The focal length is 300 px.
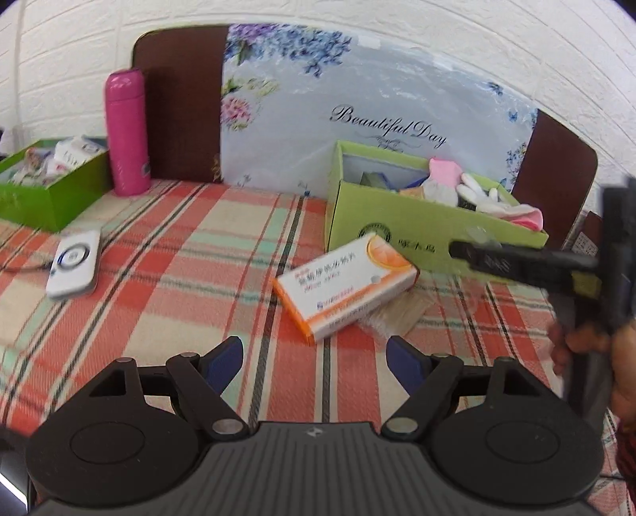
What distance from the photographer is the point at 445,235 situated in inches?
11.86

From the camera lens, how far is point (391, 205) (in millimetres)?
284

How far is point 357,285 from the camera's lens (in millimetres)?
250

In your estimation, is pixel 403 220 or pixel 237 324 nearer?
pixel 237 324

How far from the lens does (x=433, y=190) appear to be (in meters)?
0.36

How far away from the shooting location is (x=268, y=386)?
0.20 metres

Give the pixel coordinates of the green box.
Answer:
(417,234)

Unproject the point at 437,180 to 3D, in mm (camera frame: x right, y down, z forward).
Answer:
(168, -121, 366)

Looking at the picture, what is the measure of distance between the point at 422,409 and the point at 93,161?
18.69 inches

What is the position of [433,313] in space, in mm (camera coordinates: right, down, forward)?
(123, 46, 285)

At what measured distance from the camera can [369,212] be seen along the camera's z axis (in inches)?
11.49

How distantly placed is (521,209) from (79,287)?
1.661 feet

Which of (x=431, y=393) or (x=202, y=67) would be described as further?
(x=202, y=67)

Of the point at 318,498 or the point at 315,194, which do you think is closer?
the point at 318,498

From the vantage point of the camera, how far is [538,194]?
413mm

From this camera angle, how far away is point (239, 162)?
42.1 centimetres

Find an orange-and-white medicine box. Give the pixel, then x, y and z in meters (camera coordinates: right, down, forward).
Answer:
(345,288), at (0.027, 0.017, 0.250)

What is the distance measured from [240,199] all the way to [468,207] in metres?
0.32

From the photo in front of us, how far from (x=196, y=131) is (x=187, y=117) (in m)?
0.03

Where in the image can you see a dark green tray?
(52, 191)

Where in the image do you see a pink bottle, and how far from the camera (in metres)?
(127,131), 0.327 metres
